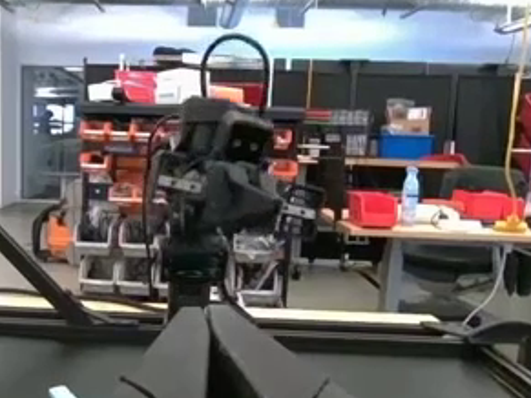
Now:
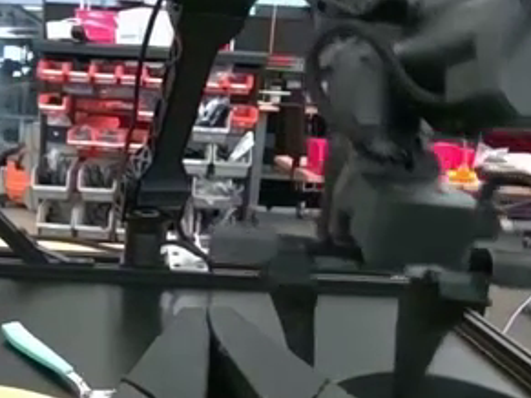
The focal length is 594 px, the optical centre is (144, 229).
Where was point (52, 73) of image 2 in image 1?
[93, 133]
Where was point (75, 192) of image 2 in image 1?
[117, 248]
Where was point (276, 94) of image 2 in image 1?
[315, 147]
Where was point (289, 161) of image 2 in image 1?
[330, 214]
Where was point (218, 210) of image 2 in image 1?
[259, 265]
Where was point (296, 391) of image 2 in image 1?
on the gripper
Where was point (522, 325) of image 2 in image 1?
out of view
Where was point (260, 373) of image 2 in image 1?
on the gripper
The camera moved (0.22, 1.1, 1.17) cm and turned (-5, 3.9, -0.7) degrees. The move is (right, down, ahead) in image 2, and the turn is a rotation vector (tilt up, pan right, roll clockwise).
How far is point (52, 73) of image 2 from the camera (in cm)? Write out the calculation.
Match in image 1: (93, 133)
Lens distortion: small
With the camera's turn undone = (93, 133) rotated by (5, -3.9, 0.7) degrees = (52, 77)
Parallax in y = 77 - 73 = 4 px, too small to triangulate
Estimated depth: about 241.1 cm
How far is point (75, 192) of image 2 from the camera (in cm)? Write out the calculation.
Match in image 1: (117, 248)
Lens distortion: small
With the camera's turn undone = (117, 248) rotated by (5, -3.9, 0.7) degrees = (76, 195)
Parallax in y = 195 - 192 = 3 px, too small to triangulate
Estimated depth: about 248.8 cm
